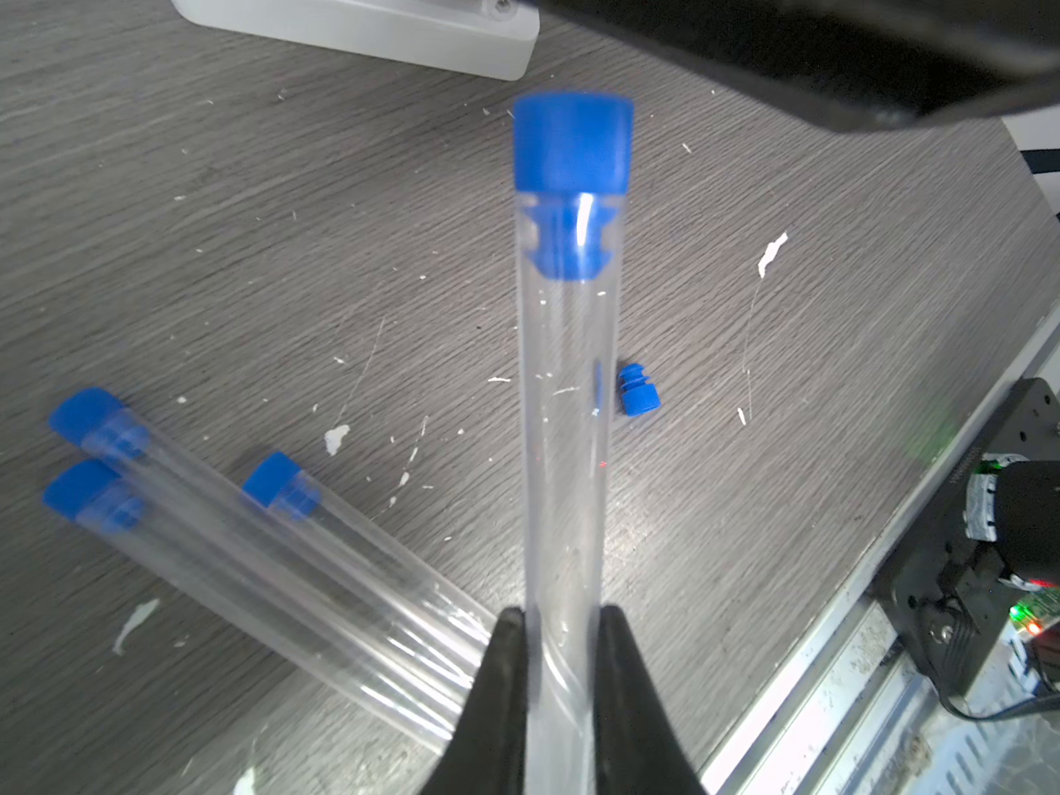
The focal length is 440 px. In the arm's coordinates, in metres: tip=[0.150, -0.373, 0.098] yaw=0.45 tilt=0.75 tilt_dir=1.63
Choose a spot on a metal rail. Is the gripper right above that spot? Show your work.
Metal rail: at (868, 676)
Spot straight below the gripper: (475, 571)
Offset right in the image ~ 0.203 m
Offset up in the image ~ -0.057 m
Image right, in the arm's axes = (cos(yaw), sin(yaw)) = (cos(0.45), sin(0.45)) = (0.900, 0.435)
Image up, in the arm's axes = (-sin(yaw), cos(yaw)) = (-0.435, 0.900)
Move = offset right * image right + offset up * image up = 0.203 * (0.900, 0.435) + (-0.057) * (-0.435, 0.900) = (0.207, 0.037) m
Target = tip + move = (0.150, -0.373) + (0.207, 0.037) = (0.357, -0.336) m
Distance to move = sqrt(0.207**2 + 0.037**2) = 0.210 m
Lined up (within 0.02 m)? 0.210 >= 0.02, so no
